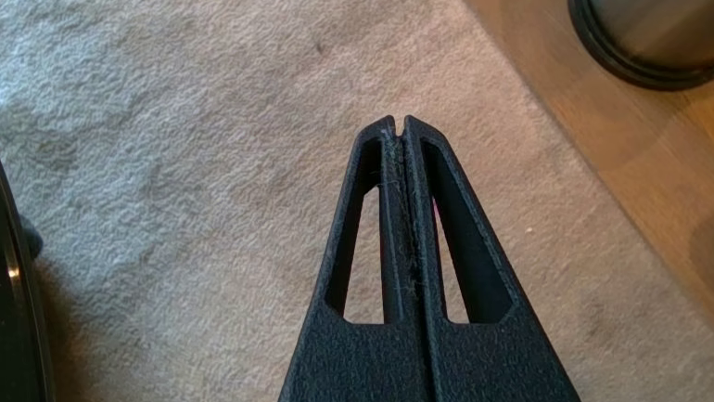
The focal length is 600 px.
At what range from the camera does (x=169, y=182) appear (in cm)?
70.1

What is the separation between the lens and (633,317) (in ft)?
2.285

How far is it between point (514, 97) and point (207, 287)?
0.423m

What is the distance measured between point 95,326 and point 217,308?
136 millimetres

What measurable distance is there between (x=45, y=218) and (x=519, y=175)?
55.1cm

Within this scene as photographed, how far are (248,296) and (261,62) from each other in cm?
27.8

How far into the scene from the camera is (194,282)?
685mm

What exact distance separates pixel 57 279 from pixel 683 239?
720mm

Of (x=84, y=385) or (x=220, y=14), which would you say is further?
(x=220, y=14)

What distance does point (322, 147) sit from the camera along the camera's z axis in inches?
28.13

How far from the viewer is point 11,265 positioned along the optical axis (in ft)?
0.841

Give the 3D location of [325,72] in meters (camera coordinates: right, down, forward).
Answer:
(-0.039, -0.155, 0.729)

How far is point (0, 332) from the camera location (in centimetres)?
26.3

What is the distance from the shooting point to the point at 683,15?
2.042ft

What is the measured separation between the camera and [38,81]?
0.716 metres

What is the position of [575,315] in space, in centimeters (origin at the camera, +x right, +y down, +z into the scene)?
(24.6, 12.8, 69.5)

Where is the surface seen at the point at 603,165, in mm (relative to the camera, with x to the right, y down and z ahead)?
(292, -42, 725)

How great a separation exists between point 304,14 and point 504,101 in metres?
0.267

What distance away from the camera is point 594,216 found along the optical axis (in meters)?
0.712
